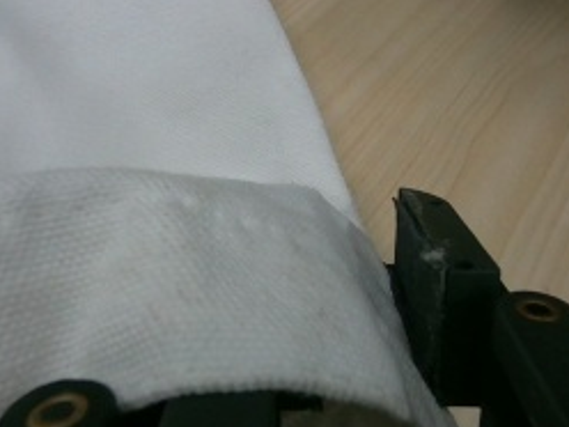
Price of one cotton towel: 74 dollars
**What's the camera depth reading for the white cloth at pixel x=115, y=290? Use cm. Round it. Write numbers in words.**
seven centimetres

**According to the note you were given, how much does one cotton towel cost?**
One cotton towel costs 74 dollars.

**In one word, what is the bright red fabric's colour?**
White

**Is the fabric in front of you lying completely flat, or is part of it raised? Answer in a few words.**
Part of it is raised

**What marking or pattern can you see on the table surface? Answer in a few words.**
Wood grain lines

